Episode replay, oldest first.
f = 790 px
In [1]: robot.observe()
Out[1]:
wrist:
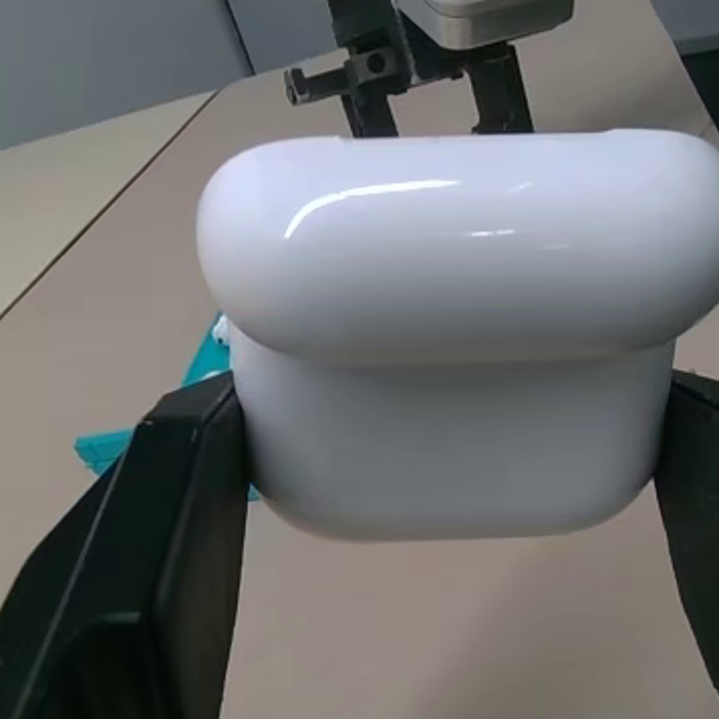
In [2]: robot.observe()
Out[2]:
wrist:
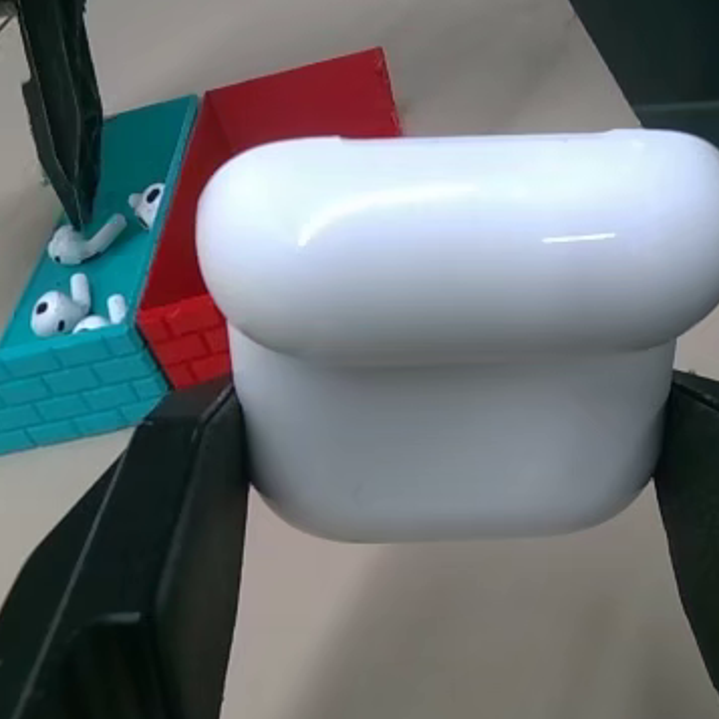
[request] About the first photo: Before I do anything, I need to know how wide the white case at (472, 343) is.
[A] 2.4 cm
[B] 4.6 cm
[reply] [B] 4.6 cm
